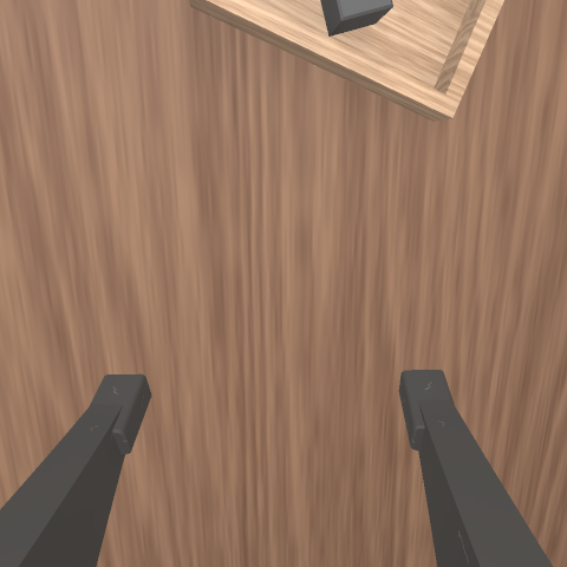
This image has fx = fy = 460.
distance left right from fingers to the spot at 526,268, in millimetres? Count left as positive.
-133
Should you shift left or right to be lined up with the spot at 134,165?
left
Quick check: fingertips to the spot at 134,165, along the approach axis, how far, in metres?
0.133
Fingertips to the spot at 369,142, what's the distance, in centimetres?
15.7
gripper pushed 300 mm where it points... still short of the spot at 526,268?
No.
